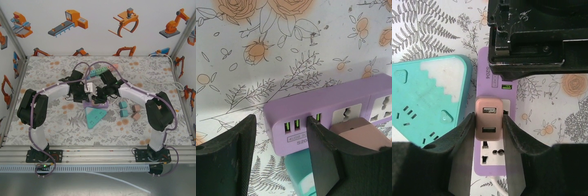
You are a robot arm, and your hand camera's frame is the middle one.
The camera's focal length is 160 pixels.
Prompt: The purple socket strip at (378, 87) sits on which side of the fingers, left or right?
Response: right

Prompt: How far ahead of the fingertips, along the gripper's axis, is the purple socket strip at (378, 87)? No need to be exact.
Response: 3 centimeters

